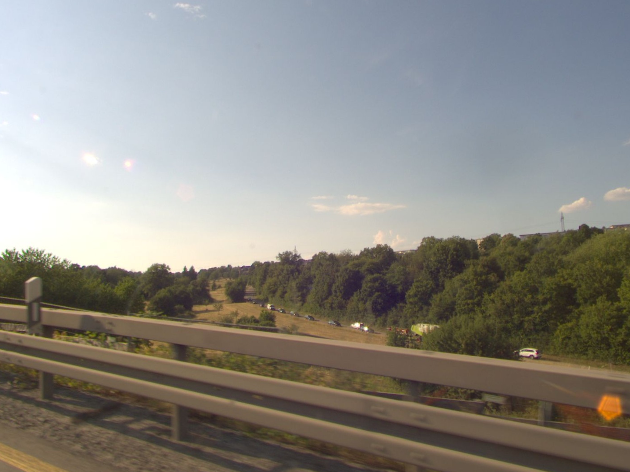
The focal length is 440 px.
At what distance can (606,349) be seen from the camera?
248 feet

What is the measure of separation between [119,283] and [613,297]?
272ft

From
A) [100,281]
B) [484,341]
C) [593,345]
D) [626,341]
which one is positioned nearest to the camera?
[484,341]

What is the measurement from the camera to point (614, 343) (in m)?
73.0

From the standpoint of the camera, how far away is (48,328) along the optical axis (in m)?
4.53

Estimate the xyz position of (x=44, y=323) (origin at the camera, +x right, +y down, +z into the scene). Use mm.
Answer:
(-2830, 879, 4458)

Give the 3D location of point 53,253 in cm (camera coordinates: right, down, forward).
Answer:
(-3483, 216, 5691)

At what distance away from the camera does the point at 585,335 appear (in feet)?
251

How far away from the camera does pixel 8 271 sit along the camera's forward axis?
50.5 meters

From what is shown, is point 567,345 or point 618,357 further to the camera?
point 567,345

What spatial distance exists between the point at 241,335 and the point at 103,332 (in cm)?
2098

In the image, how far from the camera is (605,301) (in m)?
76.3

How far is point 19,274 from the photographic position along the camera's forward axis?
171ft

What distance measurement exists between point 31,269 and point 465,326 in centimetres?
4989

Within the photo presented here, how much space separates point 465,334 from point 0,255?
55.9 metres

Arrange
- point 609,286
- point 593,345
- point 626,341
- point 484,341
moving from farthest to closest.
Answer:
point 609,286, point 593,345, point 626,341, point 484,341

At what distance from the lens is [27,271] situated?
51.8 meters

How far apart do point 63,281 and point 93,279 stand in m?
8.43

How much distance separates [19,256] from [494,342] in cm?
5524

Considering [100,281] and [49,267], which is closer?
[49,267]

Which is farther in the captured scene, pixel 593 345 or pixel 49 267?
pixel 593 345

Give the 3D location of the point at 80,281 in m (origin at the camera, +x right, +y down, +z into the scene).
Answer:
(-31.61, 5.81, 57.77)

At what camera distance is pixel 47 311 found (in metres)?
4.48
